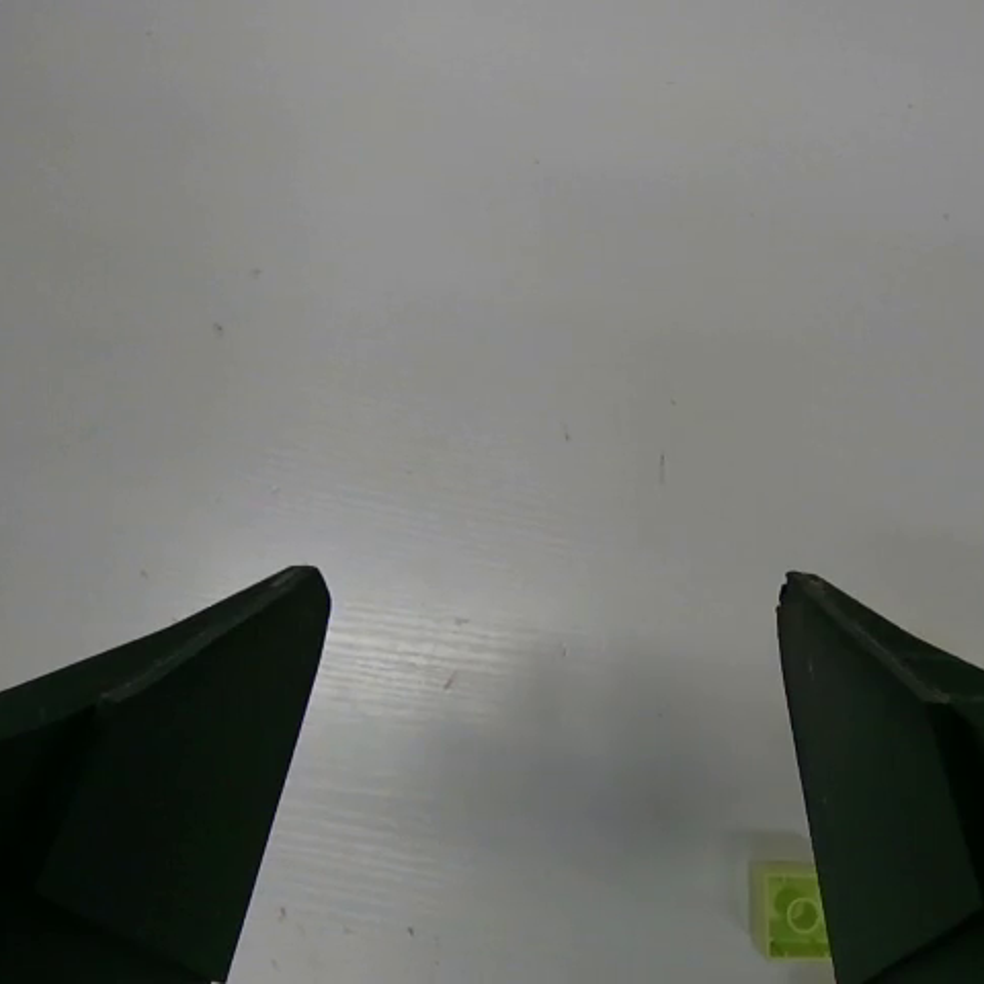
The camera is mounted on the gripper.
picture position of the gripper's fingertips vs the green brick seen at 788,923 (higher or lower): higher
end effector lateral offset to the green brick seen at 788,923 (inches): right: 3.5
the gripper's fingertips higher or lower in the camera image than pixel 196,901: higher
